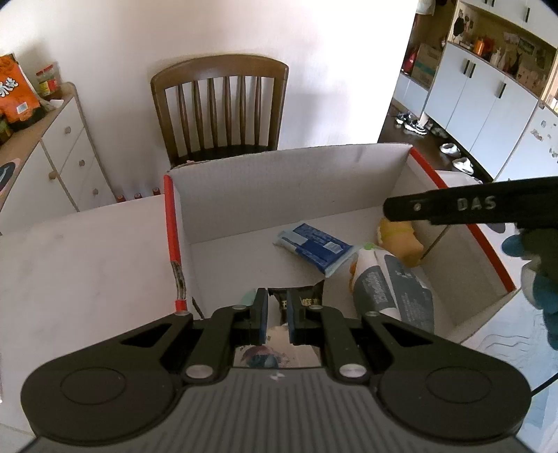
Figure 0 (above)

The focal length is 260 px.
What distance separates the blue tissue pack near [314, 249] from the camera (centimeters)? approximately 27.0 cm
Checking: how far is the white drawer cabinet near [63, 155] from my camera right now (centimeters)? approximately 55.2 cm
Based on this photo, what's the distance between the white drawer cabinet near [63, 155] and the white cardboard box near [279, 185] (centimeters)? approximately 71.2 cm
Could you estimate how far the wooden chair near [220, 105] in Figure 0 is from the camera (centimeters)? approximately 84.7 cm
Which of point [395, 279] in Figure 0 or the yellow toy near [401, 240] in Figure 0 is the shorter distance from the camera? point [395, 279] in Figure 0
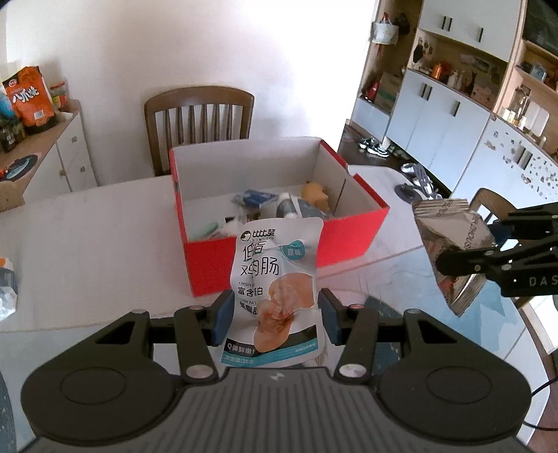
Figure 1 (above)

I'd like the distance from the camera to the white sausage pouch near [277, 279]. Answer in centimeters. approximately 15.7 cm
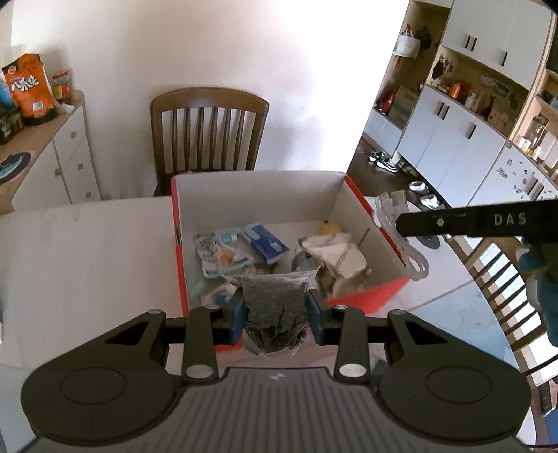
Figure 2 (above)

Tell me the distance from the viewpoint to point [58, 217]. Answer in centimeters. approximately 36.0 cm
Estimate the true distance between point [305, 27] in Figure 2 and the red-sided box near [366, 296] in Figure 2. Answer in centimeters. approximately 99.1 cm
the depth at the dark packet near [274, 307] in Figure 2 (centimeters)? approximately 14.4 cm
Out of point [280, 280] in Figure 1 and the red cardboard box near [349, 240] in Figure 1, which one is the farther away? the red cardboard box near [349, 240] in Figure 1
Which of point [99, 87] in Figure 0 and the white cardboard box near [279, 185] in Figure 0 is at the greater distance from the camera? point [99, 87] in Figure 0
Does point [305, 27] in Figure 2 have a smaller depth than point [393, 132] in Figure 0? yes
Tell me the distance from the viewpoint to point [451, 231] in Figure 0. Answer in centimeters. approximately 24.0 cm
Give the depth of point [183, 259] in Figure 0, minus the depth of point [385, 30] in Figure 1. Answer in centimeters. -183.9 cm
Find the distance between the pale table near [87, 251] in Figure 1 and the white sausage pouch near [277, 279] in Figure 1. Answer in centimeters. approximately 35.9 cm
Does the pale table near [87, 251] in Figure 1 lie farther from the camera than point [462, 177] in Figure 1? no
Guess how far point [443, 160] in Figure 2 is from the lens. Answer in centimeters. approximately 192.4 cm
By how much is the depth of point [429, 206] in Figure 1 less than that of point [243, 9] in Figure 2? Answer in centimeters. 48.7 cm
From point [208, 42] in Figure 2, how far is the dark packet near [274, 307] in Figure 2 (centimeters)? approximately 96.6 cm
